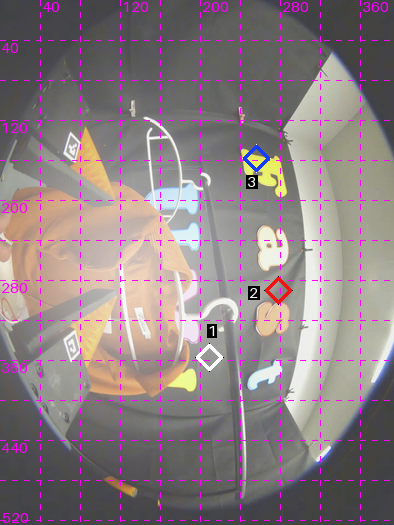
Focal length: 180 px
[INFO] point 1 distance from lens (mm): 742
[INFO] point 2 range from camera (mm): 827
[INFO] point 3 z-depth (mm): 820
